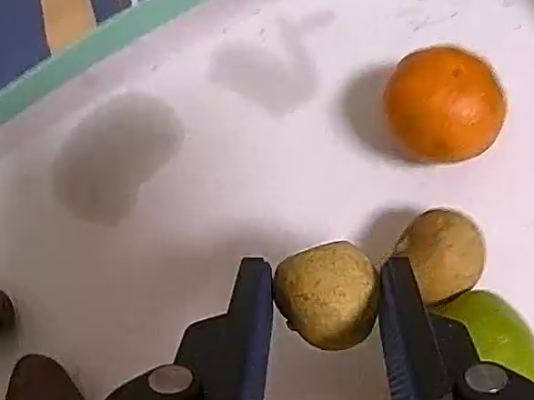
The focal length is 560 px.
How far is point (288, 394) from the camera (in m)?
0.155
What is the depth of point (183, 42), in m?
0.213
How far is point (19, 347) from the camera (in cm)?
18.2
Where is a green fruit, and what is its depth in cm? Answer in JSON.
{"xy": [500, 333], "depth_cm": 12.0}
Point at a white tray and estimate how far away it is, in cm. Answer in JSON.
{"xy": [212, 127], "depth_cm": 19.9}
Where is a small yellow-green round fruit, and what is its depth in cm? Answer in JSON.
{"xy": [328, 284], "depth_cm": 11.6}
